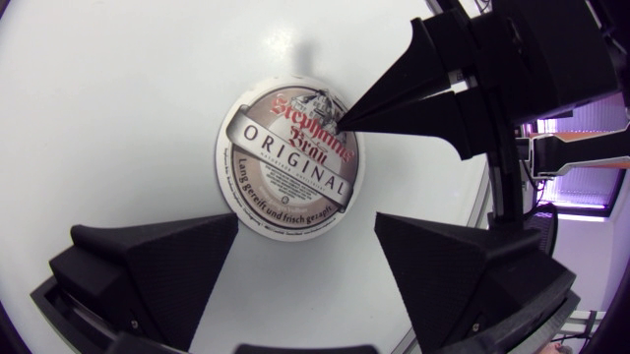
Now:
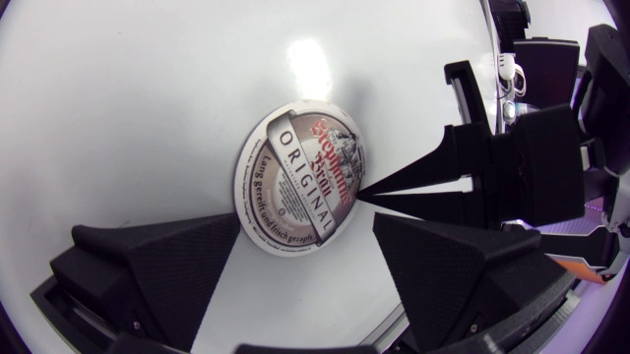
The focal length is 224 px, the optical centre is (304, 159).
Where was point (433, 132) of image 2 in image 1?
hidden
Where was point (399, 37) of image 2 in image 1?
out of view
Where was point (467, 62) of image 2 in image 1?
out of view
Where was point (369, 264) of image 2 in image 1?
hidden
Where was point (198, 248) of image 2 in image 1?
on the gripper
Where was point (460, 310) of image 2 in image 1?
on the gripper
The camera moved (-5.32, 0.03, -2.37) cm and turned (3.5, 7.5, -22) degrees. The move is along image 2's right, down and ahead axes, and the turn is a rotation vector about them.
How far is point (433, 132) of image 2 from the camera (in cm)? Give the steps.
Match in image 1: hidden, so can't triangulate
Estimated depth ≈ 23.2 cm
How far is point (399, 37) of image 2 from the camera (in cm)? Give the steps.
Match in image 1: out of view, so can't triangulate
Estimated depth ≈ 17.2 cm
